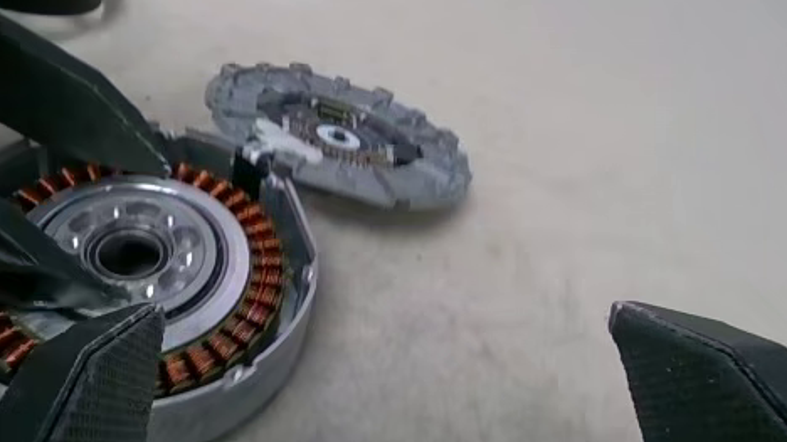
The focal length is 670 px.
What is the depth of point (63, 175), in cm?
13.6
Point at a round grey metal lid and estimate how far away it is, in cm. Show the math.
Location: (362, 142)
Endpoints: (205, 93), (470, 176)
Span in the image = √((470 − 205)² + (176 − 93)²) = 278 px
Real span ≈ 7.0 cm
Distance = focal length × real span ÷ span in the image = 670 × 7.0 ÷ 278 = 16.9 cm
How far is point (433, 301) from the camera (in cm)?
15.4
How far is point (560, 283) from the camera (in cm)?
16.4
